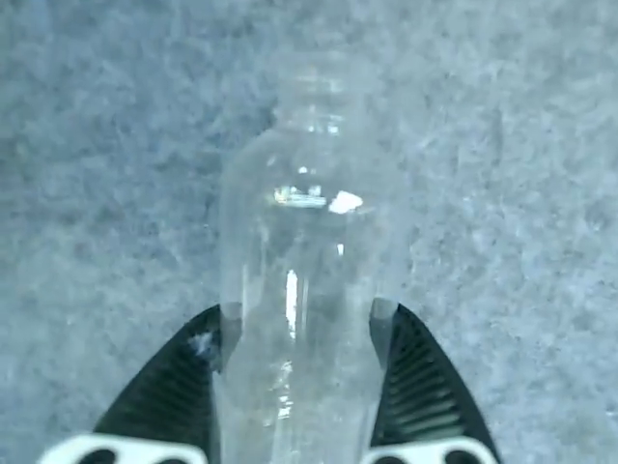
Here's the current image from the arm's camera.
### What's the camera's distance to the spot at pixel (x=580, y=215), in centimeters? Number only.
12.7

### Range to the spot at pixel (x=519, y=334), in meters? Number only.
0.140

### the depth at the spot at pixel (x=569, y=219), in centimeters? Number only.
12.7

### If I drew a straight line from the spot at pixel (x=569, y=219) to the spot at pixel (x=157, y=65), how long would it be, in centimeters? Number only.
12.2

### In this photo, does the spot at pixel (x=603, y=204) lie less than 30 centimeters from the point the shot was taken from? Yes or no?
yes

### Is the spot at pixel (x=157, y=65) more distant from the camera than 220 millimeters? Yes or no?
no

